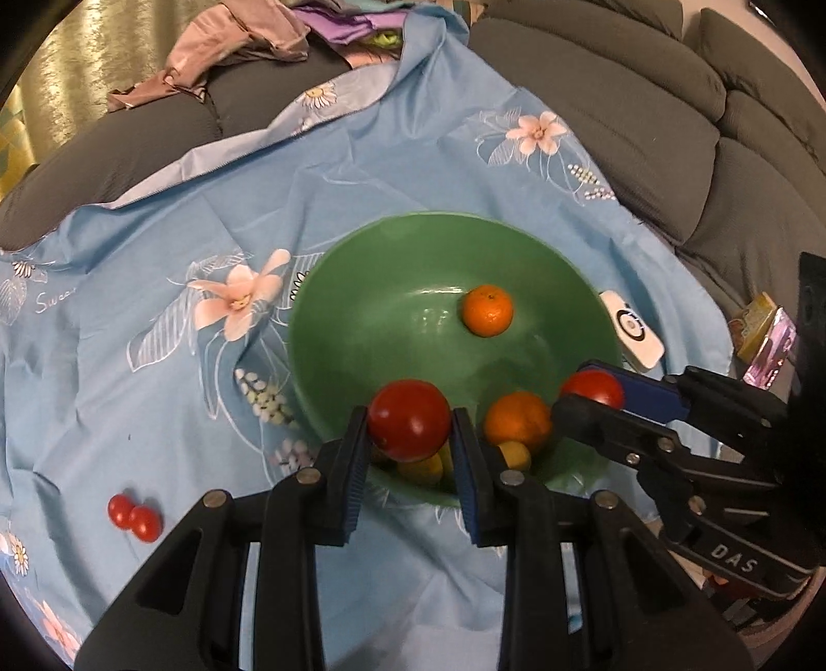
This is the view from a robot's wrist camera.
Looking at the picture, what's the actual width of the red tomato @ (408,415)? Roughly is fine.
=> 3 cm
Quick check: the small orange @ (486,306) wider than 2 cm?
1) Yes 2) No
=> 1)
Which would the camera see as farther away: the blue flowered cloth or the red tomato @ (408,415)?
1) the red tomato 2) the blue flowered cloth
=> 2)
In terms of depth, which comes first from the camera: the small orange @ (486,306) or the yellow-green fruit @ (517,455)?
1) the yellow-green fruit 2) the small orange
=> 1)
